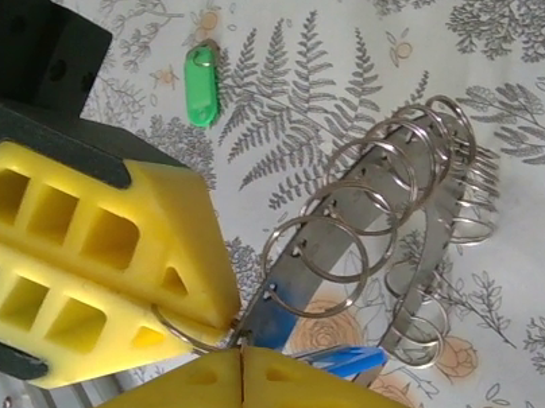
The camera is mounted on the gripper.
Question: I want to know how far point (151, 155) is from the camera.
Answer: Approximately 4.6 inches.

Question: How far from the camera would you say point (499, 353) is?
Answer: Approximately 8.4 inches.

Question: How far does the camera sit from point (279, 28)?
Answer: Approximately 11.2 inches.

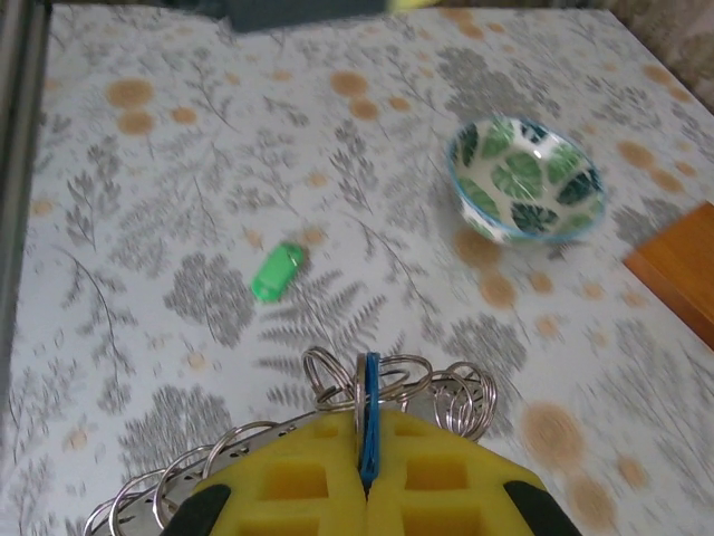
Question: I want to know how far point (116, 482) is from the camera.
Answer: Approximately 8.9 inches.

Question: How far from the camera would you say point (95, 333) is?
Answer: Approximately 10.5 inches.

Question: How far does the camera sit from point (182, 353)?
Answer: Approximately 10.6 inches.

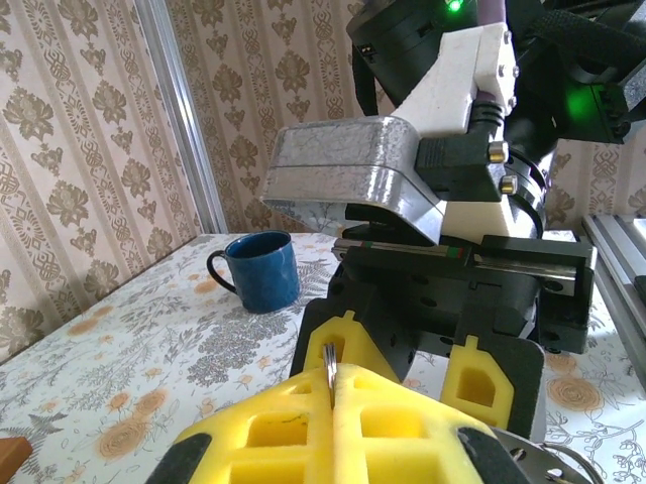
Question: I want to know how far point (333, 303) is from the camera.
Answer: Approximately 6.0 inches.

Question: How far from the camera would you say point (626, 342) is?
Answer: Approximately 14.5 inches.

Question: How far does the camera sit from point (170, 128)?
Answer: Approximately 31.5 inches.

